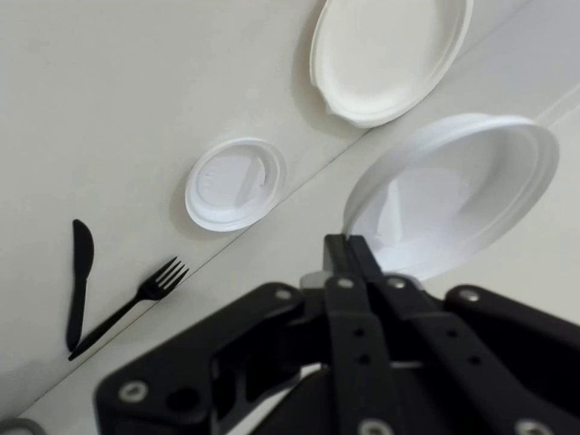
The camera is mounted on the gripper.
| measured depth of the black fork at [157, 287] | 40.7 cm |
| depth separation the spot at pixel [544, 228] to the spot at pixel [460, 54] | 9.7 cm |
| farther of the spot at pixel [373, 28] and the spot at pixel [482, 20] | the spot at pixel [482, 20] |
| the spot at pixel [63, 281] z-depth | 36.8 cm |
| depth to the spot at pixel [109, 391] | 8.3 cm |
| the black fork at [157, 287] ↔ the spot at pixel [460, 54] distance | 35.6 cm |
